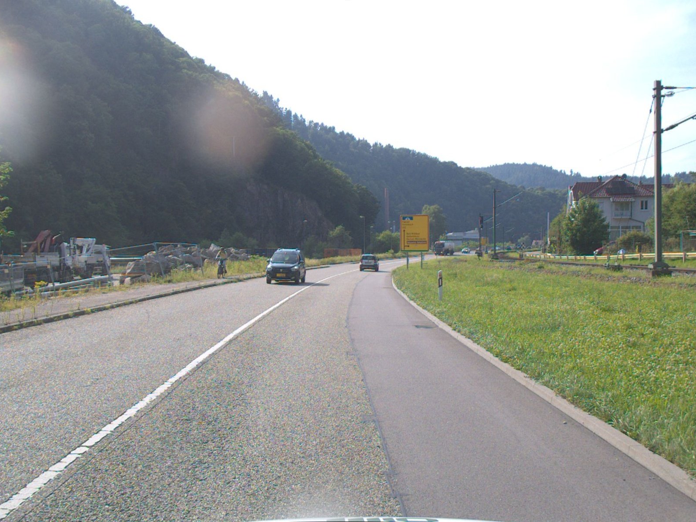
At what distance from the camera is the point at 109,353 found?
36.1 feet

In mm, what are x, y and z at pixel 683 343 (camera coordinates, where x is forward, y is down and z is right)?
(10366, 1158, 4932)

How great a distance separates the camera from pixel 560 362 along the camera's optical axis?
9.01 meters

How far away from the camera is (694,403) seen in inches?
254

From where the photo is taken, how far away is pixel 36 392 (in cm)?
783

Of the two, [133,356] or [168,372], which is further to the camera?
[133,356]

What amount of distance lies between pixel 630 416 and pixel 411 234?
179ft

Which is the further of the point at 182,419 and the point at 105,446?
the point at 182,419

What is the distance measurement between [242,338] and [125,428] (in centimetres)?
708

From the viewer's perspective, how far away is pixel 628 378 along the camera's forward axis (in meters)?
8.01

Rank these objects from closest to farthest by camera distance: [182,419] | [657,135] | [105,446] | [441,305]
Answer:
[105,446] < [182,419] < [441,305] < [657,135]

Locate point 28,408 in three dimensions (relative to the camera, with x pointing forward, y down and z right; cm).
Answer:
(705, 142, -321)

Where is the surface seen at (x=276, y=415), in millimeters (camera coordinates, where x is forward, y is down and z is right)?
(7025, 1469, -719)

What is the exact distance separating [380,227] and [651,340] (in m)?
50.3

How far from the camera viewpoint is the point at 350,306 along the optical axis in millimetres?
22641

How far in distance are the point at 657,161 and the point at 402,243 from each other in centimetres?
3327

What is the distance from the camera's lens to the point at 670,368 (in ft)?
27.5

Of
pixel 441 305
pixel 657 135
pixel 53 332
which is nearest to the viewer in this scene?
pixel 53 332

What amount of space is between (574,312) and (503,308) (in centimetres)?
216

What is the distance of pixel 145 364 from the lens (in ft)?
32.9

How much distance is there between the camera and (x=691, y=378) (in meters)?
7.67

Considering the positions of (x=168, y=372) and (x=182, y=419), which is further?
(x=168, y=372)

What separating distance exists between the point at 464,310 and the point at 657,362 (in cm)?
842
